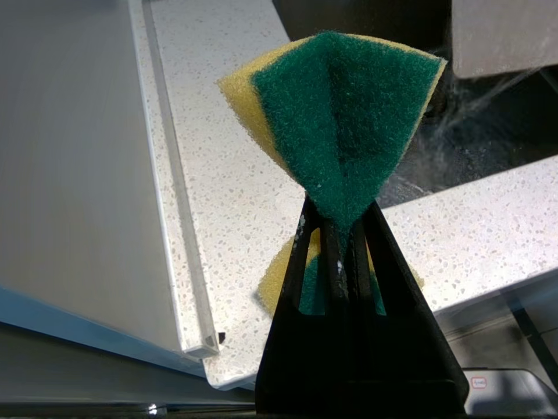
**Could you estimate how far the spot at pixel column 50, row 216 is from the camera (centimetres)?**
15.6

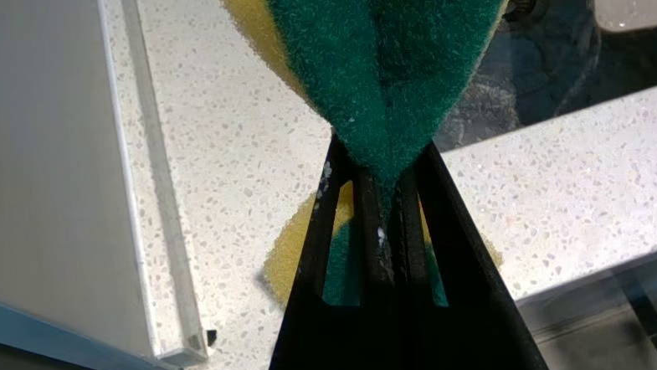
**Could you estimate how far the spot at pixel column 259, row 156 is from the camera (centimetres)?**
35.2

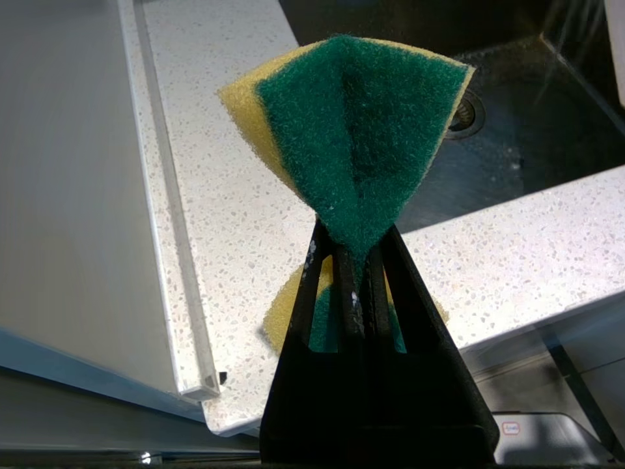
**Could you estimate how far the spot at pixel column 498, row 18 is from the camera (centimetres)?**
72.3

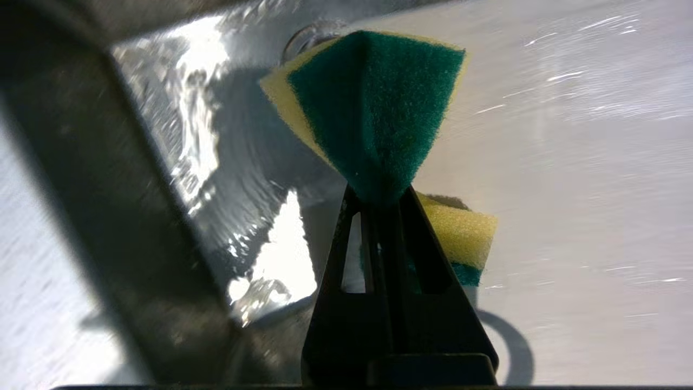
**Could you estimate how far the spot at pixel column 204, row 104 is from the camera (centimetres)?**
44.5

